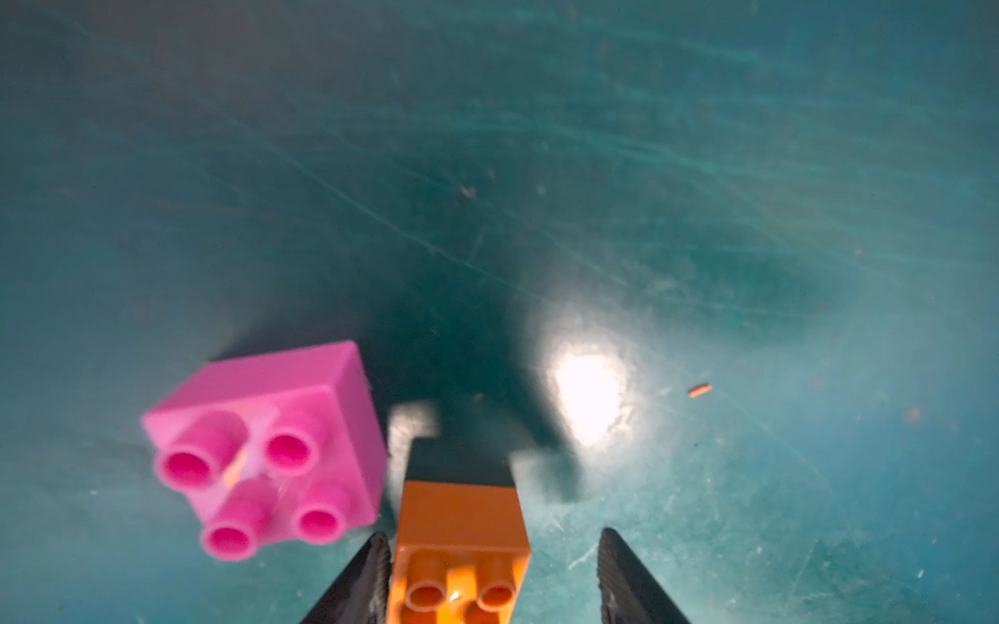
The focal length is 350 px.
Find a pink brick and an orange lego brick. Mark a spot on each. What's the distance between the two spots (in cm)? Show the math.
Pink brick: at (265, 434), depth ≈ 6.0 cm
Orange lego brick: at (463, 549), depth ≈ 7.7 cm
Offset across the image ≈ 4.3 cm
Depth offset = 7.7 − 6.0 = 1.7 cm
Distance = √(offset across the image² + depth offset²) = √(4.3² + 1.7²) = 4.6 cm
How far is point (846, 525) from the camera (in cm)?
12.2
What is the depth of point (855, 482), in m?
0.113
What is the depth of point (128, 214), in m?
0.061
